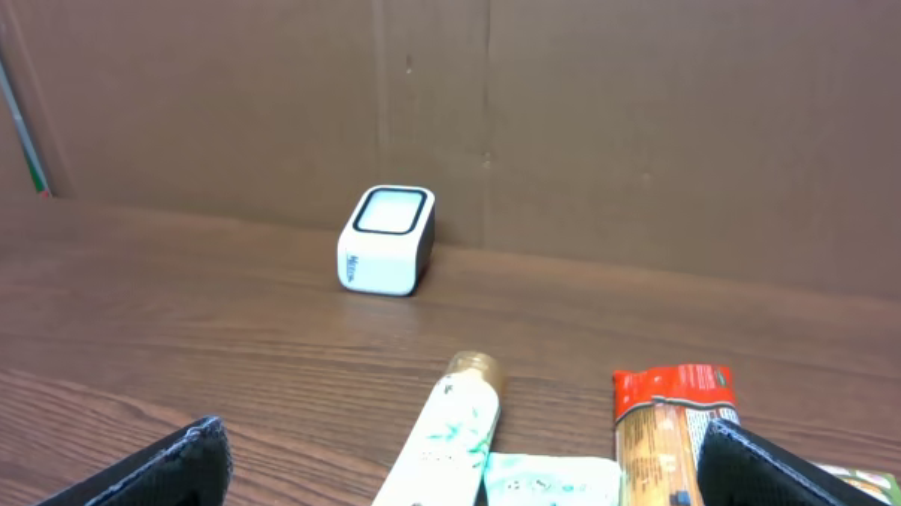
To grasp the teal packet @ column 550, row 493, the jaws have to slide right.
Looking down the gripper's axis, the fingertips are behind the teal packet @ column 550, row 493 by 5 inches.
